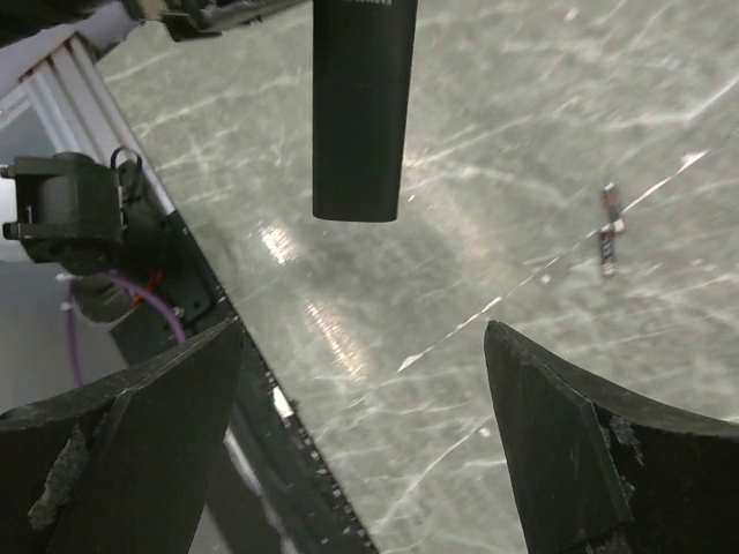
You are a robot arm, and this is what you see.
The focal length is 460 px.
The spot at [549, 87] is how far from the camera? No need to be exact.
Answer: 42 cm
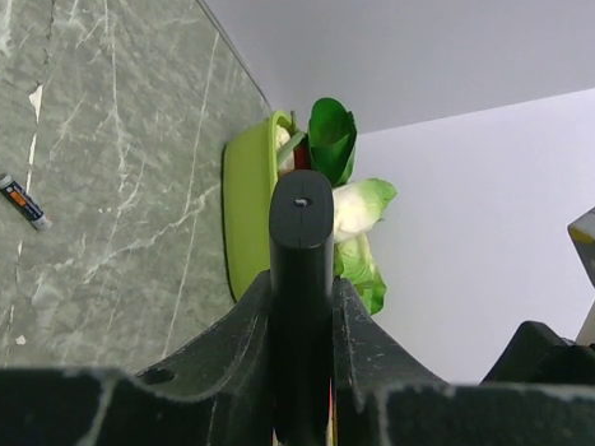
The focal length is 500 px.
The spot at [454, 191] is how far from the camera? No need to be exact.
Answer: 90 cm
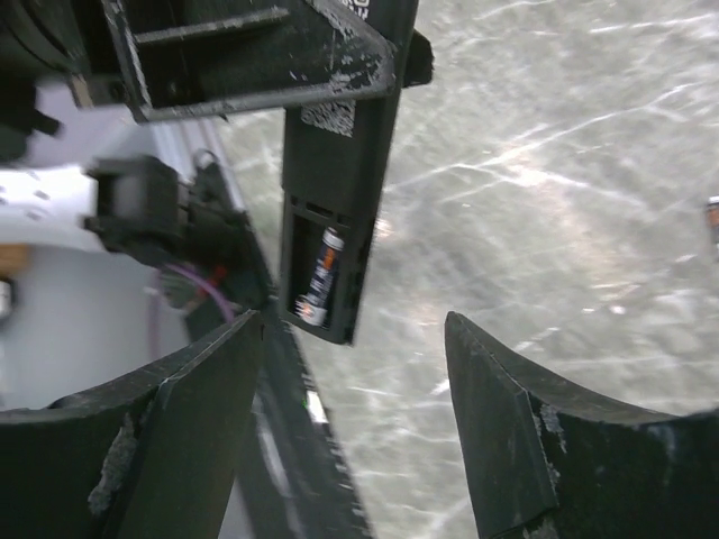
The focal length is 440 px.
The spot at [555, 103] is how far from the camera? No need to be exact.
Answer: 36 cm
